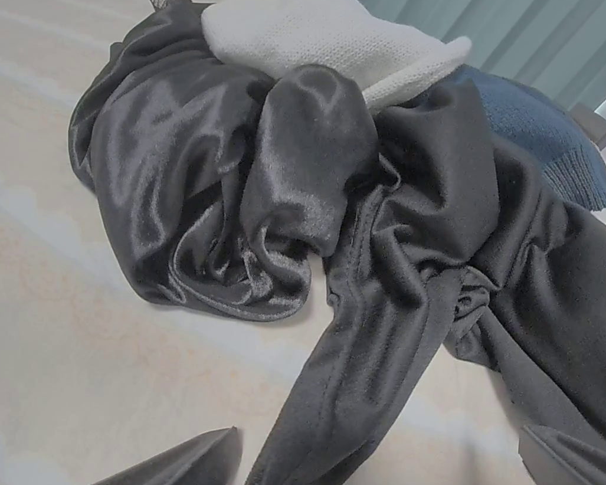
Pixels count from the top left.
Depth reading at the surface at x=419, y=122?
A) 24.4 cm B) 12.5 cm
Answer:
B
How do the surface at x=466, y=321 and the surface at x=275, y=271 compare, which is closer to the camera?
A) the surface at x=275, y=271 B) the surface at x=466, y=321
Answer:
A
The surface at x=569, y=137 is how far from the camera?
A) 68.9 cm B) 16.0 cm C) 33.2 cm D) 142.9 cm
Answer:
B
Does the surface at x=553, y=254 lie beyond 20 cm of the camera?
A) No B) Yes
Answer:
A
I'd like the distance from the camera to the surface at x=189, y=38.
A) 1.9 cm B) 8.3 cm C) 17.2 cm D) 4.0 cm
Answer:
C
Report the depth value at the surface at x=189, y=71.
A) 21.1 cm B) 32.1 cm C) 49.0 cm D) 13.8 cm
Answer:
D
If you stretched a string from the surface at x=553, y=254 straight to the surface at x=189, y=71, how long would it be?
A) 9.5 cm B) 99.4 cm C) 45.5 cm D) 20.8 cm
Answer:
D
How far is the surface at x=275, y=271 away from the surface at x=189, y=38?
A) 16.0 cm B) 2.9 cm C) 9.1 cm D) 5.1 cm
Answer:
A
